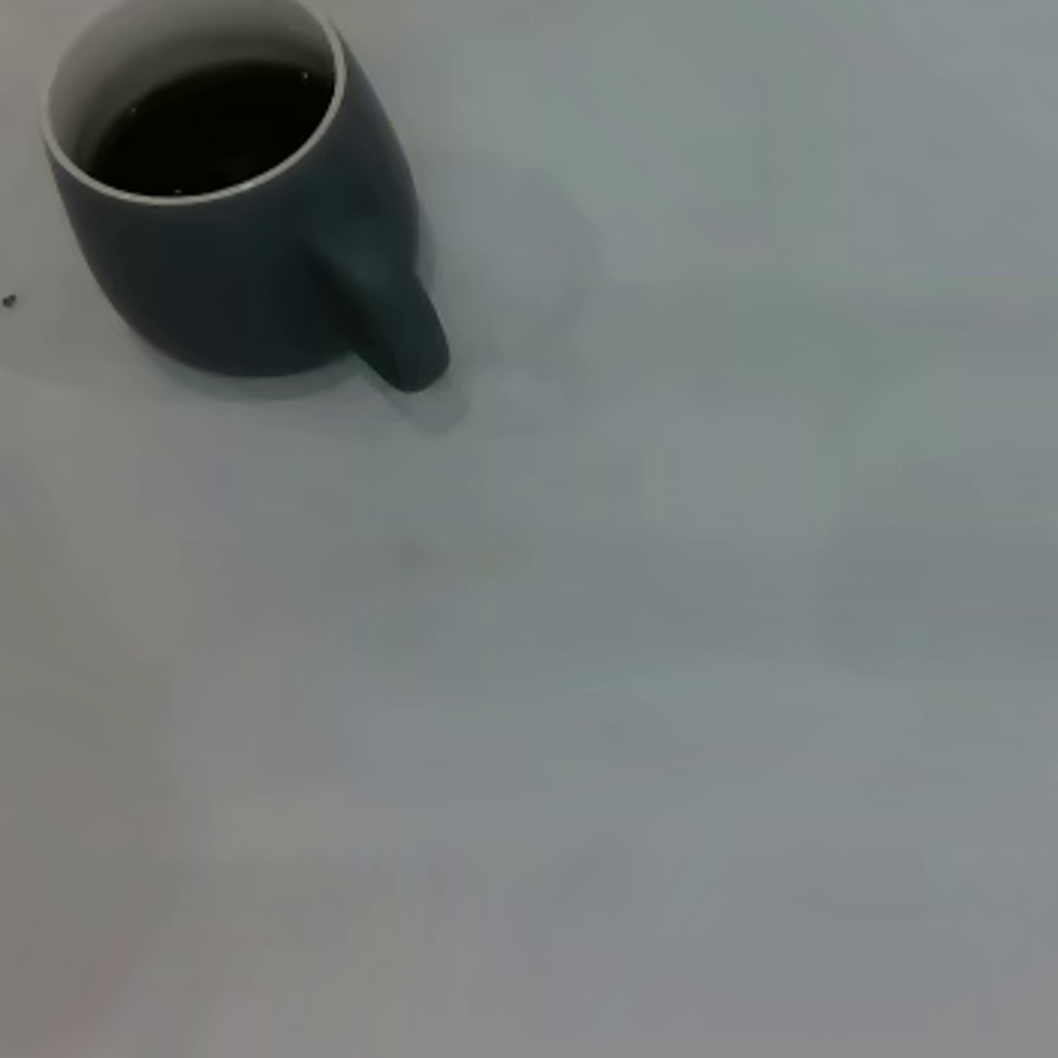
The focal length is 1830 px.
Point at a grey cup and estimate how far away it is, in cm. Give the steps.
Position in the image: (281, 272)
Opposite edges: (77, 233), (401, 160)
Span in the image = √((401 - 77)² + (233 - 160)²) = 332 px
Real span ≈ 9.2 cm
Depth = focal length · real span / span in the image = 1830 · 9.2 / 332 = 50.7 cm
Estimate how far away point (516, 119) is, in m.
0.596
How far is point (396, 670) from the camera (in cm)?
50.1
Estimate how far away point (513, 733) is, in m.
0.492
